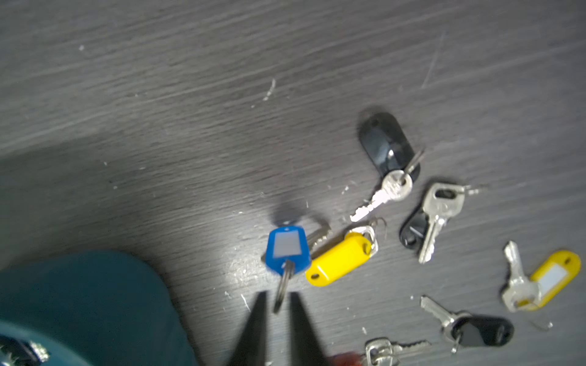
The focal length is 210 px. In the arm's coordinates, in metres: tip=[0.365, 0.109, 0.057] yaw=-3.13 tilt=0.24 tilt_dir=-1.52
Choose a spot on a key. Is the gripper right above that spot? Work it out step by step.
Key: pixel (385, 352)
Going straight down, the gripper lands at: (286, 299)
Error right in the picture ≈ 0.079 m
Error up in the picture ≈ -0.085 m
Picture right, in the arm's axes = (cos(yaw), sin(yaw)) = (cos(-3.13), sin(-3.13)) = (-1.000, -0.012)
Picture up, in the arm's axes = (-sin(yaw), cos(yaw)) = (0.012, -1.000)
Move = error right × picture right + error up × picture up = 0.079 × (-1.000, -0.012) + (-0.085) × (0.012, -1.000) = (-0.080, 0.084) m
Goal = tip + move = (0.365, 0.109) + (-0.080, 0.084) = (0.285, 0.193) m
Distance to move = √((-0.080)² + 0.084²) = 0.116 m
Lined up (within 0.02 m)? 0.116 ≥ 0.02, so no
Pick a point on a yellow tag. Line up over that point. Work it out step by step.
Yellow tag: pixel (349, 254)
Going straight down, the gripper lands at: (286, 299)
Error right in the picture ≈ 0.040 m
Error up in the picture ≈ 0.001 m
Picture right, in the arm's axes = (cos(yaw), sin(yaw)) = (cos(-3.13), sin(-3.13)) = (-1.000, -0.012)
Picture up, in the arm's axes = (-sin(yaw), cos(yaw)) = (0.012, -1.000)
Move = error right × picture right + error up × picture up = 0.040 × (-1.000, -0.012) + 0.001 × (0.012, -1.000) = (-0.040, -0.001) m
Goal = tip + move = (0.365, 0.109) + (-0.040, -0.001) = (0.325, 0.108) m
Distance to move = √((-0.040)² + (-0.001)²) = 0.040 m
Lined up already (within 0.02 m)? 0.040 ≥ 0.02, so no
